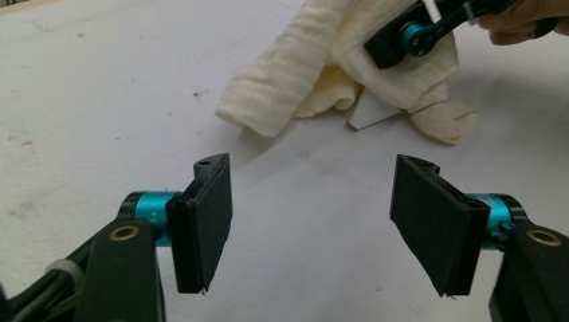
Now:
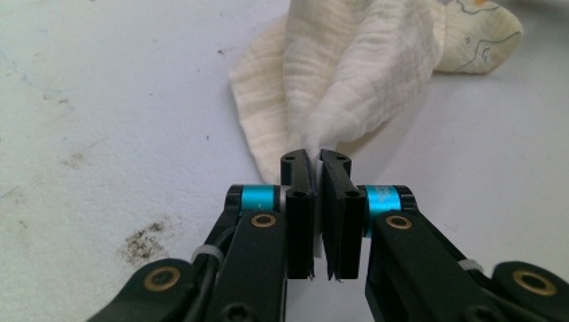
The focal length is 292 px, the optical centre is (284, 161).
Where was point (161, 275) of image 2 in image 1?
on the gripper
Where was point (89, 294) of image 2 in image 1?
out of view
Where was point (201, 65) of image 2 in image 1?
[174, 108]
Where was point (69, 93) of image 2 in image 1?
[35, 134]
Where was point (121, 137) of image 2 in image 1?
[77, 185]
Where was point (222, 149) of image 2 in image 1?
hidden
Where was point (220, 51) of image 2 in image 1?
[196, 94]
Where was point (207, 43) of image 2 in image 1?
[184, 85]
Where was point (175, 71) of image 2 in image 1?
[146, 114]
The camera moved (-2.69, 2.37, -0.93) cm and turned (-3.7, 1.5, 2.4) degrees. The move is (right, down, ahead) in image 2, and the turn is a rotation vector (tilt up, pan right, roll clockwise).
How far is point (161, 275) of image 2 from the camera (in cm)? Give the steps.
Match in image 1: it moves with the camera, so can't triangulate
Estimated depth ~ 5.7 cm
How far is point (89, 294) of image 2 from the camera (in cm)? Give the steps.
Match in image 1: out of view, so can't triangulate
Estimated depth ~ 12.8 cm
